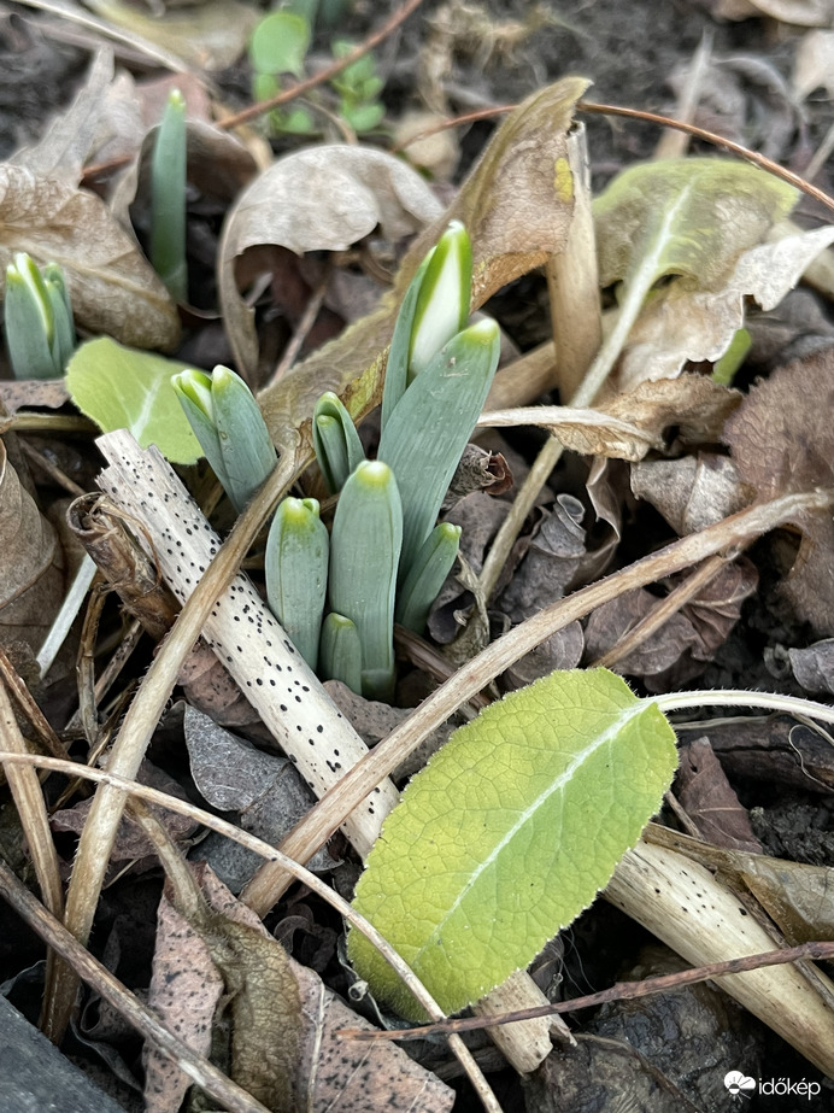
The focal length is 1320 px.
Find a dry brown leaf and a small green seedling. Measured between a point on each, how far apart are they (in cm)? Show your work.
Dry brown leaf: pixel (501, 251), depth ≈ 19.4 cm
Small green seedling: pixel (170, 198), depth ≈ 22.7 cm
Offset across the image ≈ 5.7 cm
Depth offset = 22.7 - 19.4 = 3.3 cm
Straight-line distance = √(offset across the image² + depth offset²) = √(5.7² + 3.3²) = 6.6 cm
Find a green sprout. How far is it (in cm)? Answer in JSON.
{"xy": [393, 482], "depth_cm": 16.3}
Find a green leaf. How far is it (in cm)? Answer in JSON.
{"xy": [510, 833], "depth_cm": 16.7}
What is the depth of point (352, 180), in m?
0.224
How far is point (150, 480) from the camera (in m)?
0.182
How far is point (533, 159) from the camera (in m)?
0.194
